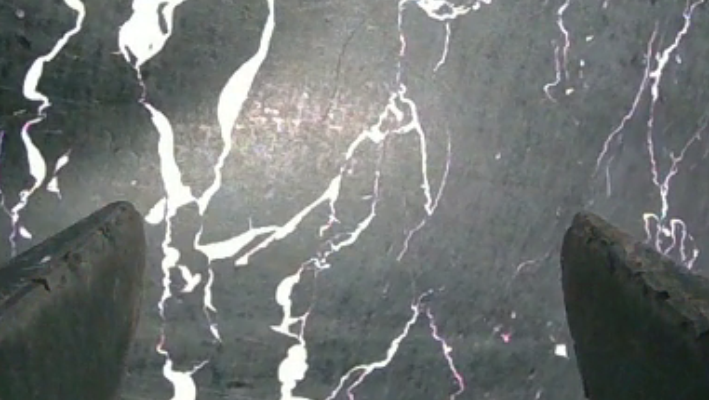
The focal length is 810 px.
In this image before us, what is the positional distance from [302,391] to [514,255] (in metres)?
0.08

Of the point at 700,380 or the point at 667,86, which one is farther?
the point at 667,86

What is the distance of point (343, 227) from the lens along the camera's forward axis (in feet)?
0.76

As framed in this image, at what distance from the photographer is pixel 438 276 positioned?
250mm

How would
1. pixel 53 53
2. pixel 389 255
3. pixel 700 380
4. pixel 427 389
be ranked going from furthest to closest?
1. pixel 427 389
2. pixel 389 255
3. pixel 53 53
4. pixel 700 380

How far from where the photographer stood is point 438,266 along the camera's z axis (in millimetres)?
249

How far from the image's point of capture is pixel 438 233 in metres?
0.24

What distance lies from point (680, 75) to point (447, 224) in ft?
0.30

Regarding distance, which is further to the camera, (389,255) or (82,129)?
(389,255)

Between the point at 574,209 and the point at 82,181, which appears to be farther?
the point at 574,209

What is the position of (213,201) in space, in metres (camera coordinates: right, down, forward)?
(-0.037, 0.000, 0.213)

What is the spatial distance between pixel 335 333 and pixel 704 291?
0.500 ft

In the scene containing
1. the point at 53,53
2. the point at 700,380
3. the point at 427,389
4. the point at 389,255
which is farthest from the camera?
the point at 427,389

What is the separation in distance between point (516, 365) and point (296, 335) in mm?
82

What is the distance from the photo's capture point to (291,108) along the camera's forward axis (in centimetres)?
21.1

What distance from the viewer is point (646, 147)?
0.855 feet

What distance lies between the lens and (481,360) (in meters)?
0.27

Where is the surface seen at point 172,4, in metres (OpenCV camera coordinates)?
(-0.043, -0.047, 0.189)

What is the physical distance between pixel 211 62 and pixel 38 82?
0.04 metres

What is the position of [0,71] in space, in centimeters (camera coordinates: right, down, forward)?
(-8.0, -2.9, 18.2)

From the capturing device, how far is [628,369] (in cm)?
11.4

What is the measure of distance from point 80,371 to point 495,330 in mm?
172

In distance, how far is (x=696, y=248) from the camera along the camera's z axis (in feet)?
0.94
